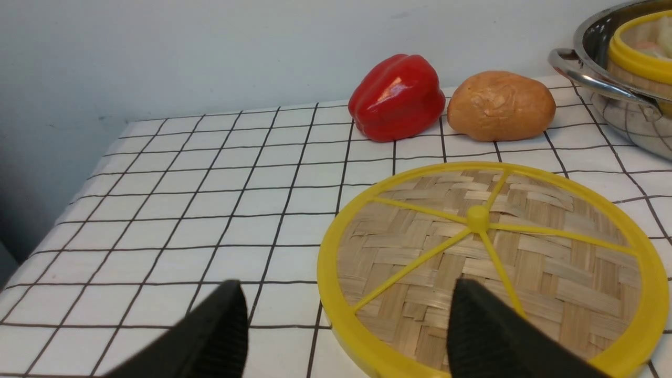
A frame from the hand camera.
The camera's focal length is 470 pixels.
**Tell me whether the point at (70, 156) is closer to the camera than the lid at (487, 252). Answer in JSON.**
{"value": false}

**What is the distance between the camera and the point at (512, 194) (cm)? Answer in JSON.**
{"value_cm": 33.6}

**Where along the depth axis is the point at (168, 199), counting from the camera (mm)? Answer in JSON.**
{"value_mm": 445}

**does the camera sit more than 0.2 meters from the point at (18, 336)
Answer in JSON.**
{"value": true}

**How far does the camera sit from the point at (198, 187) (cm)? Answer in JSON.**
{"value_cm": 45.5}

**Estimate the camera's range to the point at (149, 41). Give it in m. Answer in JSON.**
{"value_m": 0.526}

